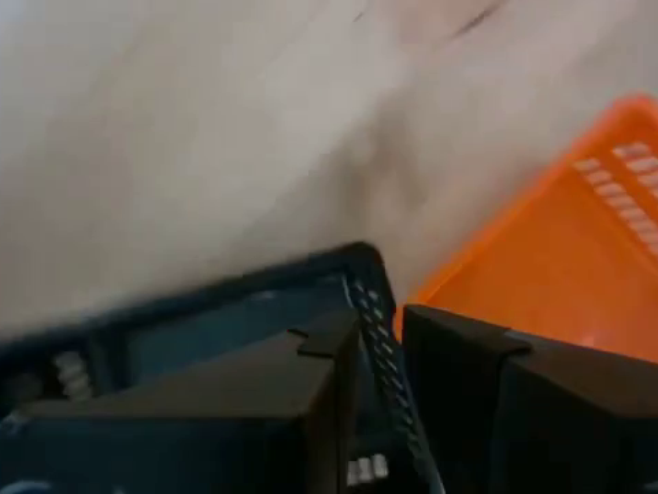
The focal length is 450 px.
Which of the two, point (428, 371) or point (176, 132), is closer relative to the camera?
point (428, 371)

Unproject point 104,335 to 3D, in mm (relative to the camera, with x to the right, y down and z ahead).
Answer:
(-97, 38, 192)

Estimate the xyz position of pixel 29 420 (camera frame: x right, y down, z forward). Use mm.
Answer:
(-25, 15, 37)

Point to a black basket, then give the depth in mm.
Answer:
[235,323], 188 mm

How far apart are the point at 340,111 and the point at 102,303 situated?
0.13 m

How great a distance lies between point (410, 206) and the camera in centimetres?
18.3

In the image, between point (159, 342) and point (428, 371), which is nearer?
point (428, 371)

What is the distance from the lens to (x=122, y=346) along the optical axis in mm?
192

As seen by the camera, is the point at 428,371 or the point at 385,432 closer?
the point at 428,371

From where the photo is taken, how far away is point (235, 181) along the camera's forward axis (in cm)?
18.5

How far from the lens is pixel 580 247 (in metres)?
0.18

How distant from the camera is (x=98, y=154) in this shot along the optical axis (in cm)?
18.5

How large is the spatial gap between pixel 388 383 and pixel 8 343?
167 mm

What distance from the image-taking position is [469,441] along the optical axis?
2.73 inches

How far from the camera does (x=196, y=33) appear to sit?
0.587 ft

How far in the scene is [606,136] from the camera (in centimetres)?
17.3

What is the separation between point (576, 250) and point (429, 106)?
86 mm

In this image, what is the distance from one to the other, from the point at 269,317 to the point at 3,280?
0.385ft
